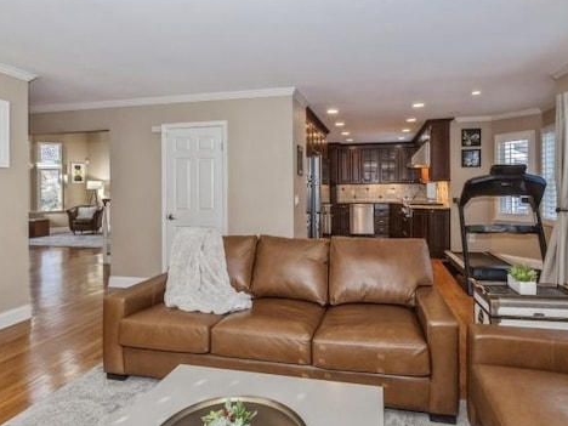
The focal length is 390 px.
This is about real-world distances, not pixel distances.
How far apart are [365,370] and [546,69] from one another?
12.2ft

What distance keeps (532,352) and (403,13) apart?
7.31 ft

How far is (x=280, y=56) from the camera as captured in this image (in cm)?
353

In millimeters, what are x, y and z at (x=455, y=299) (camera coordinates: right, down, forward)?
(2022, 1010, 4619)

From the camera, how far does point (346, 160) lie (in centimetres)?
1027

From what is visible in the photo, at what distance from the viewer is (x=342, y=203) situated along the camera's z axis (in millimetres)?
10201

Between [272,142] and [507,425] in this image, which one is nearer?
[507,425]

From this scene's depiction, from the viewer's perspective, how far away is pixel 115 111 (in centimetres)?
530

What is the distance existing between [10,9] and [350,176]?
8.46 m

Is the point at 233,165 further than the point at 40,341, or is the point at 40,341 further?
the point at 233,165

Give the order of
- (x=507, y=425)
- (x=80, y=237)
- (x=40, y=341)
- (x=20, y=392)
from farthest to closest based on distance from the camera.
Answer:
(x=80, y=237), (x=40, y=341), (x=20, y=392), (x=507, y=425)

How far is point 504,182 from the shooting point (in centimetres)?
390

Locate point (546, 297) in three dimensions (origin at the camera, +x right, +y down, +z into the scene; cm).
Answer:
(159, 51, 236)

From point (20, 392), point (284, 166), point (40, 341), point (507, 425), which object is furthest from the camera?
point (284, 166)

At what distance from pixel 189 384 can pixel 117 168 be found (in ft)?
13.8

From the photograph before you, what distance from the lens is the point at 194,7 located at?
102 inches

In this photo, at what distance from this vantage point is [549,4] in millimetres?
2569

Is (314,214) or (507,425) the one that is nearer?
(507,425)

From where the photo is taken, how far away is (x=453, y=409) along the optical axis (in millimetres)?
2123

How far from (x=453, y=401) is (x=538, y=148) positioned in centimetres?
529

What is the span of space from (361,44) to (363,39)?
109 millimetres

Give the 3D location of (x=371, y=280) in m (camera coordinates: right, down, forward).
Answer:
(0.64, 0.49, 2.84)

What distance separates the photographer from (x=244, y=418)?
1.31 metres
